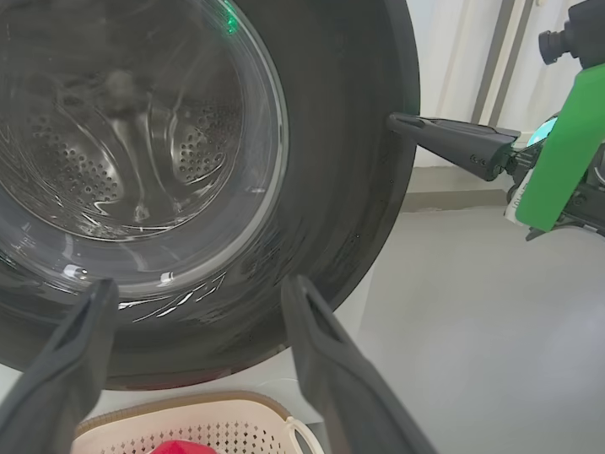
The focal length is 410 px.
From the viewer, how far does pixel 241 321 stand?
426mm

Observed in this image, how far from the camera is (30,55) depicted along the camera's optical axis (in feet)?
1.058

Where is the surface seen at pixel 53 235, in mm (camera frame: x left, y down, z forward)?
(261, 9, 395)

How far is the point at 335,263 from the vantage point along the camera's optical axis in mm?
405

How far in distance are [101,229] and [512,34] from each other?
171.5 centimetres

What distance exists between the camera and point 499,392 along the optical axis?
0.811m

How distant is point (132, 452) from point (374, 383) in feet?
1.782

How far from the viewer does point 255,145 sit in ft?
1.311

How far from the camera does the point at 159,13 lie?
1.092ft

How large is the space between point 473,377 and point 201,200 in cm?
66.7

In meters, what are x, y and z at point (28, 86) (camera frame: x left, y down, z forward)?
(0.246, -0.130, 0.337)

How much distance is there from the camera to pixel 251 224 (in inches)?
16.61

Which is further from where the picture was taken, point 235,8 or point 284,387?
point 284,387

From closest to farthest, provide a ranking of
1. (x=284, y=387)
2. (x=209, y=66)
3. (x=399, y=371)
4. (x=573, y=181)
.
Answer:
(x=573, y=181)
(x=209, y=66)
(x=284, y=387)
(x=399, y=371)

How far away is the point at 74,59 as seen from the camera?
33.8 centimetres

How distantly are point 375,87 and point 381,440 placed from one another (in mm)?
314

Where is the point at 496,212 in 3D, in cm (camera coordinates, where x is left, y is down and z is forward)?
(-67.6, -4.8, 162.5)

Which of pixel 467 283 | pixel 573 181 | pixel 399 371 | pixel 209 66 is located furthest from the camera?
pixel 467 283

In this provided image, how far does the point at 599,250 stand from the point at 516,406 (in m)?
0.843

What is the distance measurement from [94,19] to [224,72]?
118 millimetres

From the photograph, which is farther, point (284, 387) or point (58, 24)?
point (284, 387)

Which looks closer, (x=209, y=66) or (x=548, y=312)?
(x=209, y=66)

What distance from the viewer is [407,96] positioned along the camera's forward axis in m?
0.337
